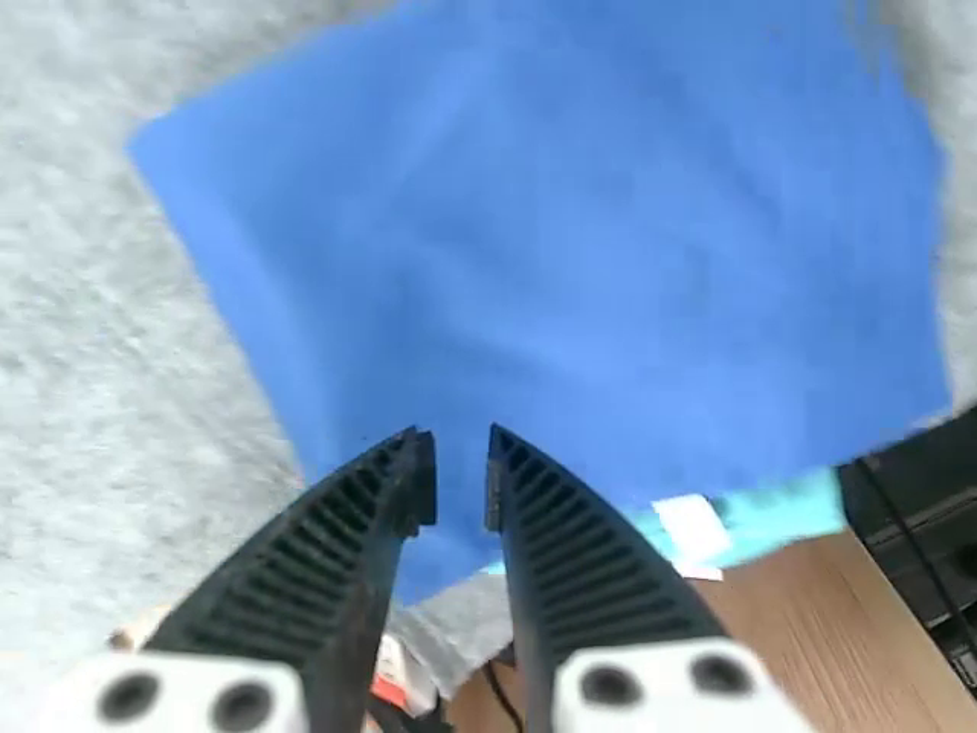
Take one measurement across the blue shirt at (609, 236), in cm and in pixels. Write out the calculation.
True size ≈ 21.0 cm
Edges: (246, 354), (932, 132)
Apparent size = sqrt((932 - 246)^2 + (354 - 132)^2) = 721 px
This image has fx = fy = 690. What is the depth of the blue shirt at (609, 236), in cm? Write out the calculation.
Depth = focal length * true size / apparent size = 690 * 21.0 / 721 = 20.1 cm
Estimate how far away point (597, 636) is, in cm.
8.4
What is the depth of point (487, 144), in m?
0.196
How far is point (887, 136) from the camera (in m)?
0.187
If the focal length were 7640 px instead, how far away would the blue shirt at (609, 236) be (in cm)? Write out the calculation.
Depth = focal length * true size / apparent size = 7640 * 21.0 / 721 = 222.5 cm
